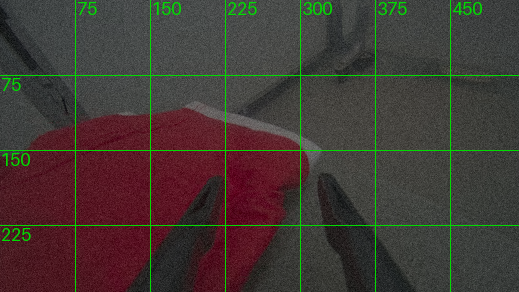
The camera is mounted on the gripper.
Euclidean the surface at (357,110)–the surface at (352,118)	0.05 metres
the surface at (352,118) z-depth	0.76 metres
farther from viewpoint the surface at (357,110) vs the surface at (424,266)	the surface at (357,110)
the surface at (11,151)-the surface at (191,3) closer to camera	the surface at (11,151)
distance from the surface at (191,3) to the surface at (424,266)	0.67 metres
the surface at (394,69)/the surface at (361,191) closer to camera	the surface at (361,191)
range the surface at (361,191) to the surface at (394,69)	0.99 metres
